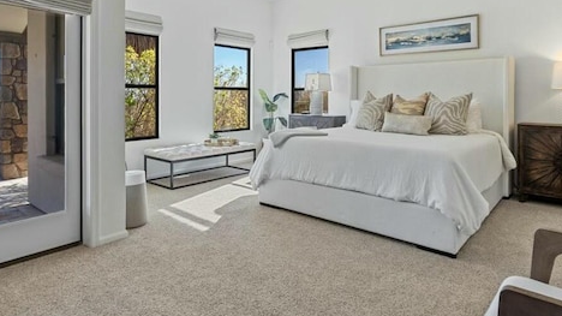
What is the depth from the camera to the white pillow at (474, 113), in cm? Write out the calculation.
Opposite edges: (474, 98), (473, 132)
True size across the line of sight ≈ 38.0 cm
Size in pixels = √((474 - 473)² + (132 - 98)²) = 34 px
Focal length ≈ 370 px
Depth = focal length × true size / size in pixels = 370 × 38.0 / 34 = 413.5 cm
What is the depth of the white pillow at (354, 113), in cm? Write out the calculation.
Opposite edges: (357, 99), (351, 127)
True size across the line of sight ≈ 38.7 cm
Size in pixels = √((357 - 351)² + (127 - 99)²) = 29 px
Depth = focal length × true size / size in pixels = 370 × 38.7 / 29 = 493.8 cm
